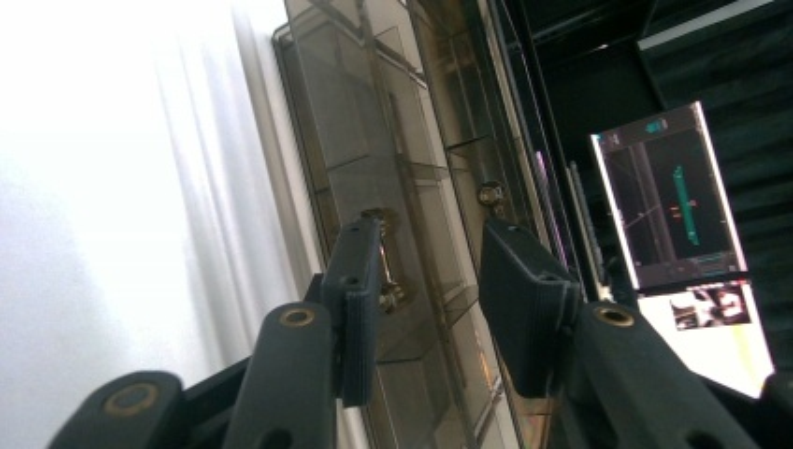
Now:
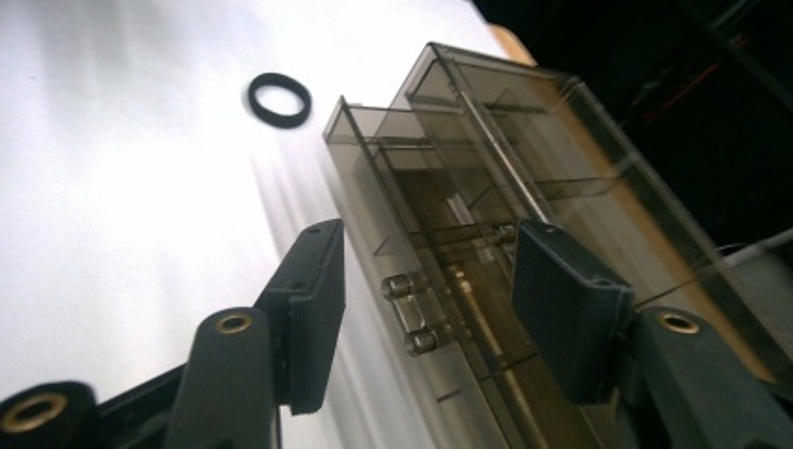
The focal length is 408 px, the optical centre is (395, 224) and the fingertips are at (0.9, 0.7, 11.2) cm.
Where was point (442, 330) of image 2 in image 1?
[407, 285]
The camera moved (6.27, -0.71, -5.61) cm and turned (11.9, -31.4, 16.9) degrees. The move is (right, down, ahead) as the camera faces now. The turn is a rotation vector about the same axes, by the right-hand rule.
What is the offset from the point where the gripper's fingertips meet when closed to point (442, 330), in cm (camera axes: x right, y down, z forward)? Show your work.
Same point in image 1: (407, 285)
Lens distortion: small
With the camera's turn undone = (407, 285) rotated by (-11.9, 31.4, -16.9) degrees = (707, 353)
Parallax in x = 707 - 442 = 265 px
Pixels from centre = 707 - 395 = 312 px
Depth = (focal length * move right - pixels from centre * move ahead) / parallax = (408 * 6.27 - 312 * (-5.61)) / 265 = (2558.16 - (-1750.32)) / 265 = 4308.48 / 265 = 16.3 cm
Right of the camera = (x - centre x) * depth / focal length = (442 - 395) * 16.3 / 408 = 1.9 cm
Down from the camera = (y - centre y) * depth / focal length = (330 - 224) * 16.3 / 408 = 4.2 cm
Offset = (right, down, depth) - fingertips = (1.9, 4.2, 16.3) - (0.9, 0.7, 11.2) = (1.0, 3.5, 5.1) cm
Between the fingers? no
